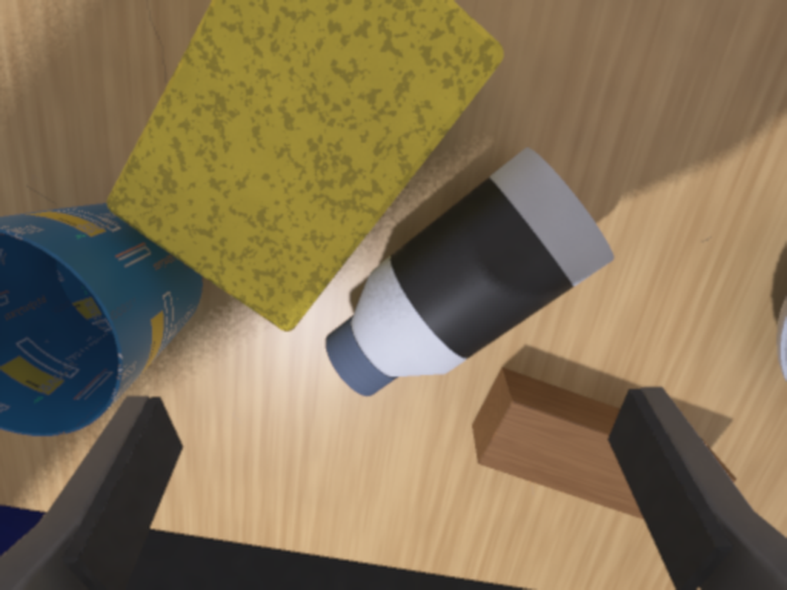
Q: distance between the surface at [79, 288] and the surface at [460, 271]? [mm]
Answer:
166
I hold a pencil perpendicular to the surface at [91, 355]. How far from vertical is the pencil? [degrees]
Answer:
85
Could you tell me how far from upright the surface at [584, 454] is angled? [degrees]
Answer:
90
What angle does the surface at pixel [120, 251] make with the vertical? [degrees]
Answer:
4
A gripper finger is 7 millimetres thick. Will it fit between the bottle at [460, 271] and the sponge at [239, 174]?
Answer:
Yes.
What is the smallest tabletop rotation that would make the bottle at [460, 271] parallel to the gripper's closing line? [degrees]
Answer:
39
